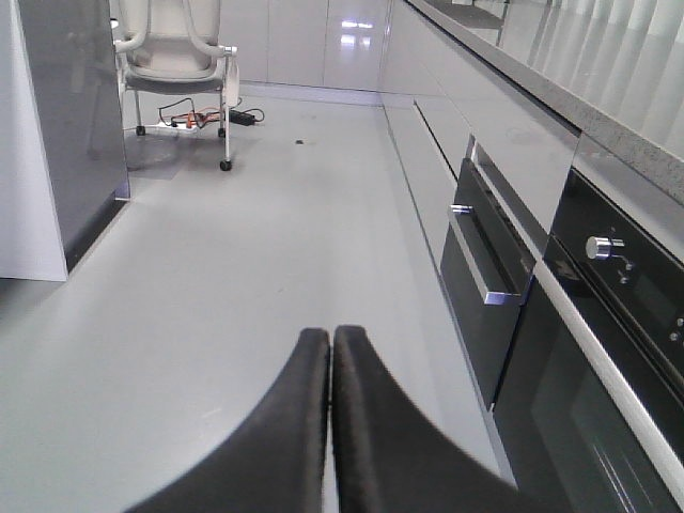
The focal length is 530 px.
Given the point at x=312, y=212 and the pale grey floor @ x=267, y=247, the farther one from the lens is the point at x=312, y=212.
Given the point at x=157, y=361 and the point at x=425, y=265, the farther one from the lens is the point at x=425, y=265.
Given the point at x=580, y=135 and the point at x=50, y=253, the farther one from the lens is the point at x=50, y=253.
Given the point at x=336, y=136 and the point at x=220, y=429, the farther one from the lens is the point at x=336, y=136.
